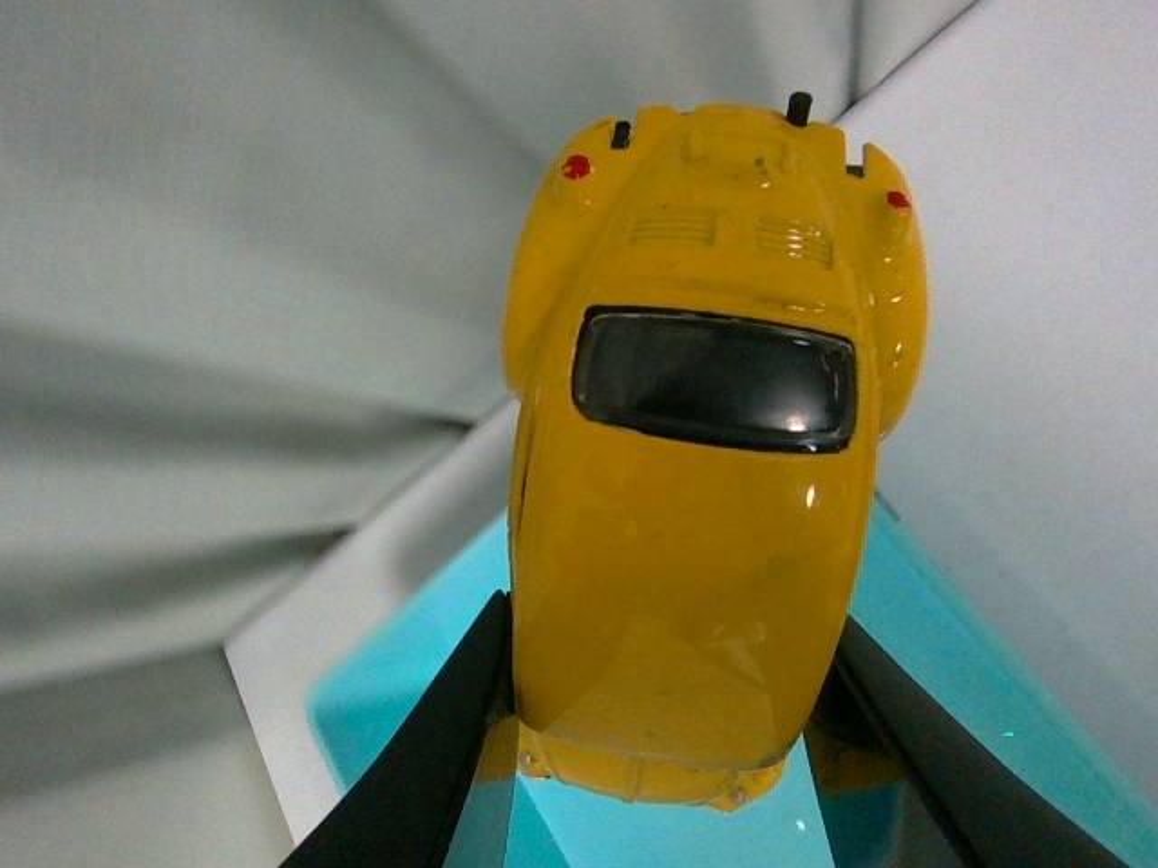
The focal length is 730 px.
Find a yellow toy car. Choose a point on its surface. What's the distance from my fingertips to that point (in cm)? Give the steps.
Where the fingertips would meet: at (641, 596), depth ≈ 10.2 cm
Yellow toy car: at (713, 330), depth ≈ 6.6 cm
Ahead = object depth − fingertip depth = 6.6 − 10.2 = -3.6 cm
Right of the fingertips ≈ 0.4 cm
Down from the fingertips ≈ -3.2 cm
Straight-line distance = √(ahead² + right² + down²) = √((-3.6)² + 0.4² + (-3.2)²) = 4.8 cm
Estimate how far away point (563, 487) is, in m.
0.069
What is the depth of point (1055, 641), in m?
0.276
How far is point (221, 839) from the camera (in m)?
0.423
